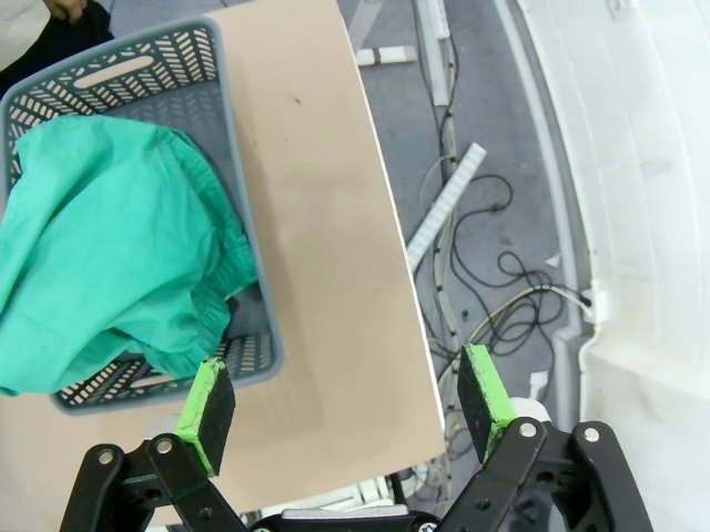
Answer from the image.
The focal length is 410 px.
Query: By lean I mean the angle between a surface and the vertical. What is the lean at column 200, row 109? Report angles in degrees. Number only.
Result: 88
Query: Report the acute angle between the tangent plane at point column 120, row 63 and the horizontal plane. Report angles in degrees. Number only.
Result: 87
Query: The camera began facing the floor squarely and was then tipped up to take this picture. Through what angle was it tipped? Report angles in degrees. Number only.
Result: 11
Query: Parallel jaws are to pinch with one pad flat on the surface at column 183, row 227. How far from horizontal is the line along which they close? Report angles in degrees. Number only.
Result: 33
